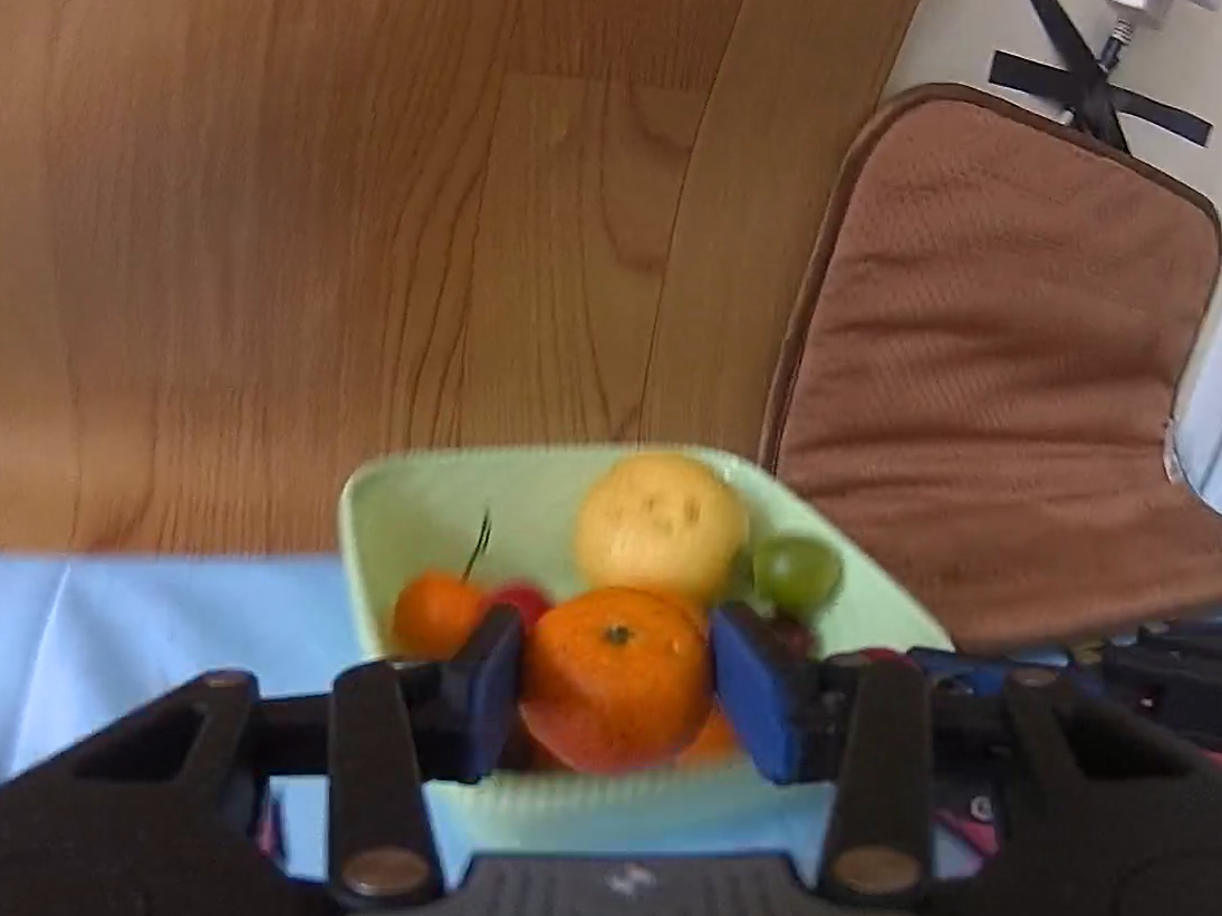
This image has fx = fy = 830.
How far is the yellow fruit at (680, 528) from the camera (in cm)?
30.5
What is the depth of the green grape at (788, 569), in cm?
30.3
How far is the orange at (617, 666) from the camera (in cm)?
14.5
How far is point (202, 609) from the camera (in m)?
0.272
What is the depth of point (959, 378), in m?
0.441
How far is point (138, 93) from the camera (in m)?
0.250
